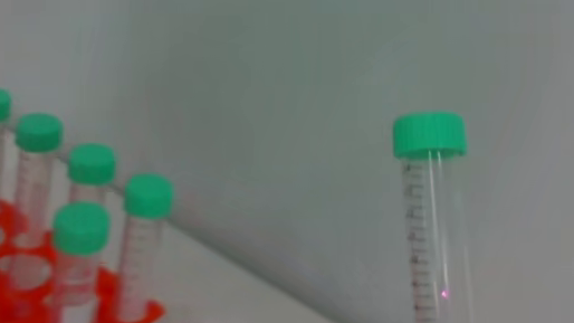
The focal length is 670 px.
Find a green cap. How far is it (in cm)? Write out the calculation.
Position in the image: (79, 222)
Endpoints: (54, 229), (108, 229)
Size in the image = 108 - 54 = 54 px
True size ≈ 2.2 cm
Distance from the camera = focal length × true size / size in the image = 670 × 2.2 / 54 = 27.3 cm
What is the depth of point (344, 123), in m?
0.421
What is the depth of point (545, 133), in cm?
36.2
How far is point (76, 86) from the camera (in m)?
0.536
